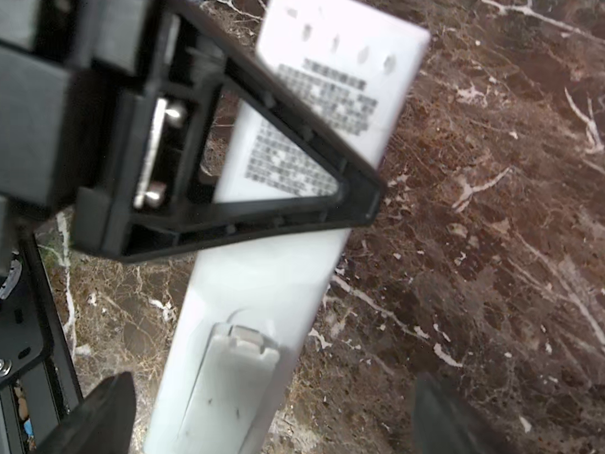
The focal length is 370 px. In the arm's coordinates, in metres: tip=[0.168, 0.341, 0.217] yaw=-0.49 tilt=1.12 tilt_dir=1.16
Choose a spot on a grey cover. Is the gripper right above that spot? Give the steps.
Grey cover: at (231, 387)
Going straight down, the gripper lands at: (313, 451)
Gap right in the picture ≈ -0.020 m
Gap up in the picture ≈ 0.010 m
Picture right, in the arm's axes = (cos(yaw), sin(yaw)) = (cos(-0.49), sin(-0.49)) = (0.882, -0.471)
Picture up, in the arm's axes = (-sin(yaw), cos(yaw)) = (0.471, 0.882)
Move = gap right · picture right + gap up · picture up = -0.020 · (0.882, -0.471) + 0.010 · (0.471, 0.882) = (-0.013, 0.018) m
Goal = tip + move = (0.168, 0.341) + (-0.013, 0.018) = (0.155, 0.359) m
Length of the move = √((-0.013)² + 0.018²) = 0.022 m
Lined up (within 0.02 m)? 0.022 ≥ 0.02, so no
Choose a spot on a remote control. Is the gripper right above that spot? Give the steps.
Remote control: at (260, 295)
Going straight down, the gripper lands at: (313, 451)
Gap right in the picture ≈ -0.005 m
Gap up in the picture ≈ 0.033 m
Picture right, in the arm's axes = (cos(yaw), sin(yaw)) = (cos(-0.49), sin(-0.49)) = (0.882, -0.471)
Picture up, in the arm's axes = (-sin(yaw), cos(yaw)) = (0.471, 0.882)
Move = gap right · picture right + gap up · picture up = -0.005 · (0.882, -0.471) + 0.033 · (0.471, 0.882) = (0.011, 0.031) m
Goal = tip + move = (0.168, 0.341) + (0.011, 0.031) = (0.179, 0.372) m
Length of the move = √(0.011² + 0.031²) = 0.033 m
Lined up (within 0.02 m)? 0.033 ≥ 0.02, so no
